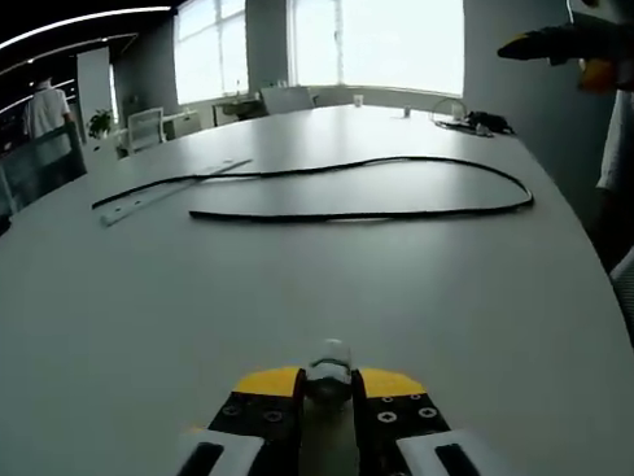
Input: From where the camera sits, does the surface at (x=298, y=170) lie nearer than the surface at (x=311, y=413)? Answer in JSON.
Output: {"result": false}
Input: What's the camera depth reading for the surface at (x=112, y=341)? I need it in cm. Answer in JSON.
Output: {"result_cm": 14}
Input: The surface at (x=136, y=271) — depth? I need it in cm. Answer in JSON.
Output: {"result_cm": 21}
Input: Could you estimate how far the surface at (x=449, y=122) is from the camera? I need it in cm. Answer in JSON.
Output: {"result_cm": 107}
